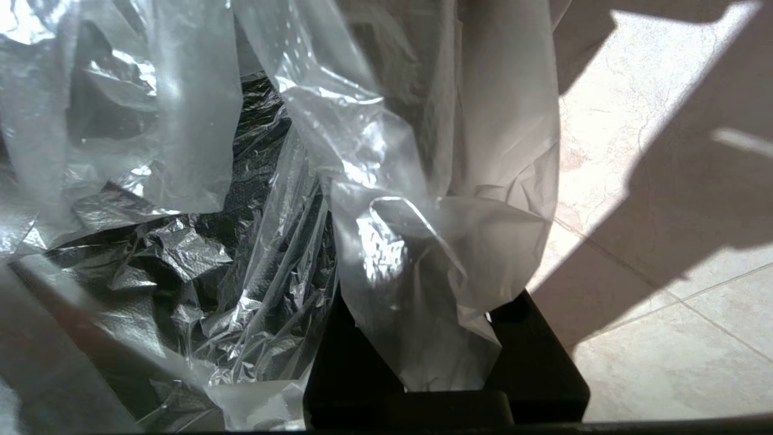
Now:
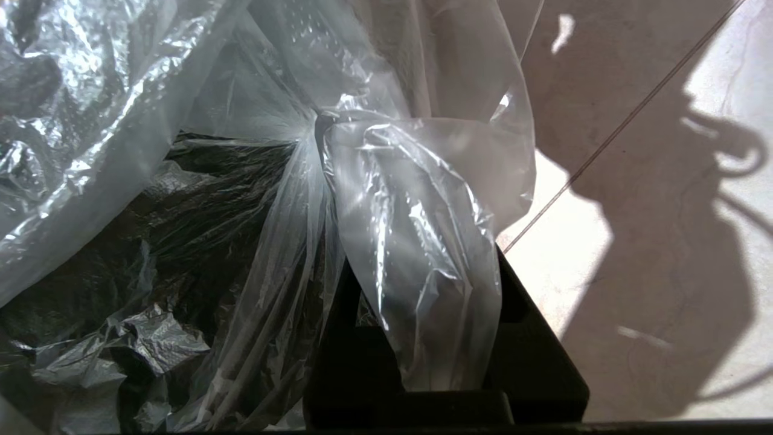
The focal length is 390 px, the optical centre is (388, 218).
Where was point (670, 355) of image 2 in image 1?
[685, 123]
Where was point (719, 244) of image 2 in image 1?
out of view
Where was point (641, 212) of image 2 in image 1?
out of view
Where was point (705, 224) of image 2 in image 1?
out of view
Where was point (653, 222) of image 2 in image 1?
out of view
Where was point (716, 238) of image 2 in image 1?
out of view
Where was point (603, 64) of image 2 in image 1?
out of view
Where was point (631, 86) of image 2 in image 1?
out of view
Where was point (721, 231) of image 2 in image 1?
out of view
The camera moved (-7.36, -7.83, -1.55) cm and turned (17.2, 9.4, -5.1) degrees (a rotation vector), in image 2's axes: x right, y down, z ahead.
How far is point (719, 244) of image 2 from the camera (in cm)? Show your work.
Match in image 1: out of view, so can't triangulate
Depth by eye ~ 27.5 cm
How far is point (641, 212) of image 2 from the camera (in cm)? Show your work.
Match in image 1: out of view, so can't triangulate
Depth by eye ~ 28.7 cm
